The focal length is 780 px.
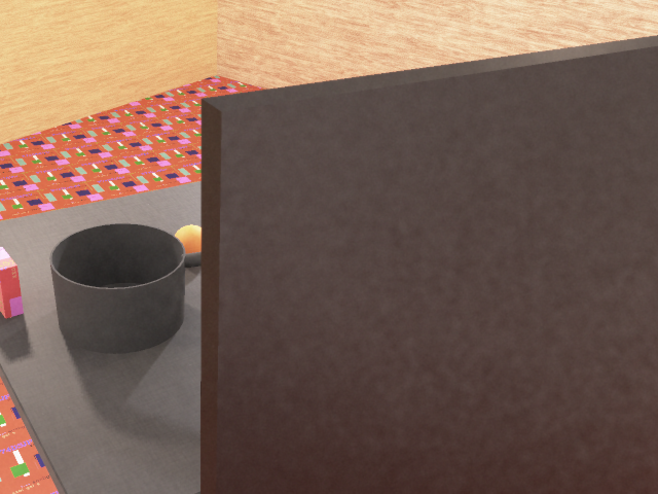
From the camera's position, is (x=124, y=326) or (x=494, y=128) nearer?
(x=494, y=128)

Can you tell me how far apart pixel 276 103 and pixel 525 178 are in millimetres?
210

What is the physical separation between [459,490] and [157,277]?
30.33 inches

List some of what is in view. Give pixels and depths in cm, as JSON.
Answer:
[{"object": "box", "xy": [4, 282], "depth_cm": 116.6}, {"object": "pot", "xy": [119, 267], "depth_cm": 128.8}]

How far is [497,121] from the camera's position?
1.523 feet

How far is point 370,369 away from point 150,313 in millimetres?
694

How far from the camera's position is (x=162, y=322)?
3.799 ft

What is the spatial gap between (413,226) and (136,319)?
747 mm

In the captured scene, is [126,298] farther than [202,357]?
Yes

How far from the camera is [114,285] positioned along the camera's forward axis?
129.4 cm

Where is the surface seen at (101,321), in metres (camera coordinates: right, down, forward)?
(-0.328, 0.107, 1.112)

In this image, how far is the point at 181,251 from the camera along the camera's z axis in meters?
1.213

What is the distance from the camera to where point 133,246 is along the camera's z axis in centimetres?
127.3

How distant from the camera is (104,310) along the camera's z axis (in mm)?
1102

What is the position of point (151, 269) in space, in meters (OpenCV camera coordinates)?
(-0.295, 0.037, 1.288)

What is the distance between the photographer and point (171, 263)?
125.9 cm

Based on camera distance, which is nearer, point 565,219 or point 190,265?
point 565,219

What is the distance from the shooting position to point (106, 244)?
1261 millimetres
